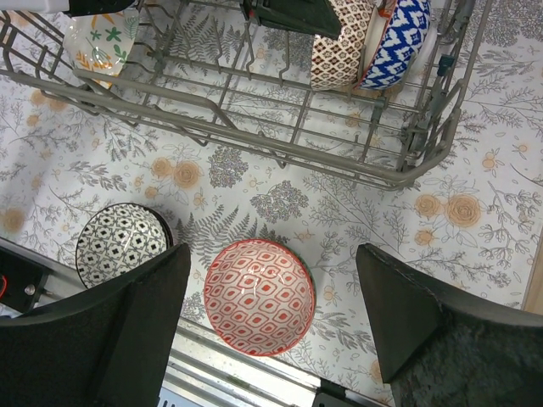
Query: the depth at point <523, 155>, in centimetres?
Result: 38.9 cm
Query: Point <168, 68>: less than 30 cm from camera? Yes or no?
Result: no
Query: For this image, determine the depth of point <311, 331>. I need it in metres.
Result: 0.403 m
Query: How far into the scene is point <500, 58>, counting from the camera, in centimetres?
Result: 41.1 cm
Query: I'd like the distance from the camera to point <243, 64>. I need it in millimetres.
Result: 473 mm
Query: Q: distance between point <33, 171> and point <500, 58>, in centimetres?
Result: 68.0 cm
